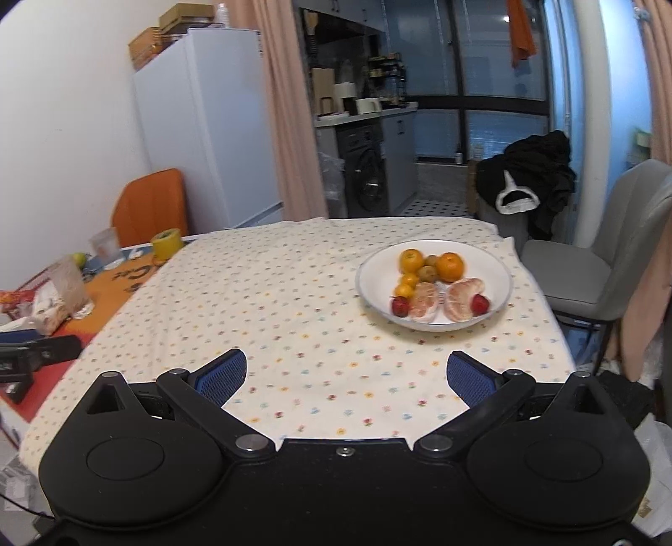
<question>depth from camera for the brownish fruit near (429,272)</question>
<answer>43.0 centimetres</answer>
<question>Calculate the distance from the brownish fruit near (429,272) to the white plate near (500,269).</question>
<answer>10.3 centimetres</answer>
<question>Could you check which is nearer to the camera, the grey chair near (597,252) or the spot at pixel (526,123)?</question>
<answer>the grey chair near (597,252)</answer>
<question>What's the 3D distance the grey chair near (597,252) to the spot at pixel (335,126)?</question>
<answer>150.2 centimetres</answer>
